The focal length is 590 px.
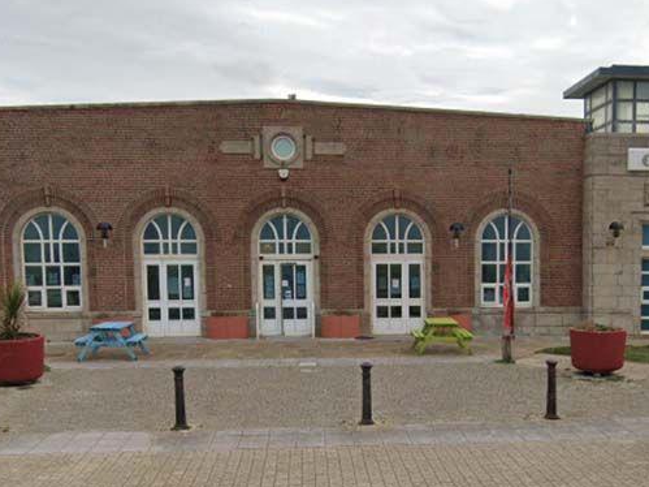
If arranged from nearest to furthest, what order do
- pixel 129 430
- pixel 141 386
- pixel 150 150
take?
pixel 129 430, pixel 141 386, pixel 150 150

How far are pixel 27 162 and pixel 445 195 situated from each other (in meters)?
11.8

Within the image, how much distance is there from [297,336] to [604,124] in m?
13.9

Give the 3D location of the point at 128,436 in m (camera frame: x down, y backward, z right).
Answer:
(2.62, -7.70, -2.67)

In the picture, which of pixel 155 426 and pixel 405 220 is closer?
pixel 155 426

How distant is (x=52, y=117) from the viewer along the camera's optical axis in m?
15.8

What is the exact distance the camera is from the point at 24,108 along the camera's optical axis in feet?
51.6

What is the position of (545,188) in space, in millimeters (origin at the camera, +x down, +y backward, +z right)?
(-1569, -17860, 6301)

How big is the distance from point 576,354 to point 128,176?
39.1ft

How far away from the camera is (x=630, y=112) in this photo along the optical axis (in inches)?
867

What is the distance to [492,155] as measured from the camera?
1765 centimetres

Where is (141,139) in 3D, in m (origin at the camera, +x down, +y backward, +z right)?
(-2.87, -16.18, -5.13)

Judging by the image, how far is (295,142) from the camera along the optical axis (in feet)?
54.8

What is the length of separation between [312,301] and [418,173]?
4.73 meters

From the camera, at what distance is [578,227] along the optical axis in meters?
18.0

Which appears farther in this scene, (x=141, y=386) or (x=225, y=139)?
(x=225, y=139)

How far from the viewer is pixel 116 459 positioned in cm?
686

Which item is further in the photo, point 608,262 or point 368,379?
point 608,262

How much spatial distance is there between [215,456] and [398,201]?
11.5 meters

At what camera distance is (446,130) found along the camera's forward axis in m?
17.4

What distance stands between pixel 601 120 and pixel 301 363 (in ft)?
52.1

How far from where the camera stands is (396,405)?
950cm

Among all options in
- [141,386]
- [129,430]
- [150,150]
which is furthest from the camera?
[150,150]
